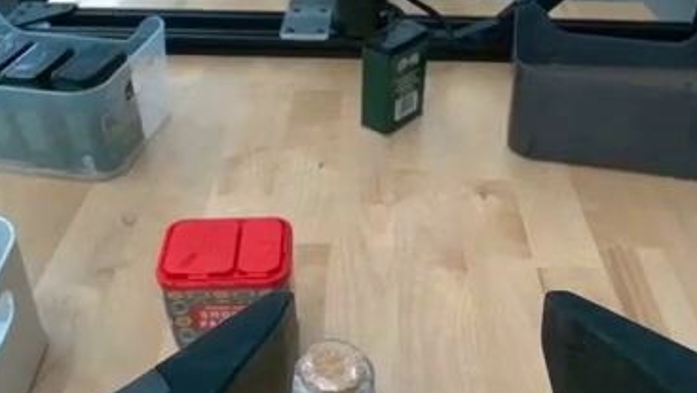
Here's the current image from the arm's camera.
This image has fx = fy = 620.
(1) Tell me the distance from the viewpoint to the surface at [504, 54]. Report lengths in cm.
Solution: 64.6 centimeters
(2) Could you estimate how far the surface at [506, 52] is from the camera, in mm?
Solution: 645 millimeters
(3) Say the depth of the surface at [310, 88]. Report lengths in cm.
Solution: 60.1 centimeters
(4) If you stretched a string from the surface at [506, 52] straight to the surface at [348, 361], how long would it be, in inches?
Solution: 18.1 inches
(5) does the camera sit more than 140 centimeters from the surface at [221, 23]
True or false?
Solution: false
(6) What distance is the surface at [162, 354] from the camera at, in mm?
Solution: 355 millimeters
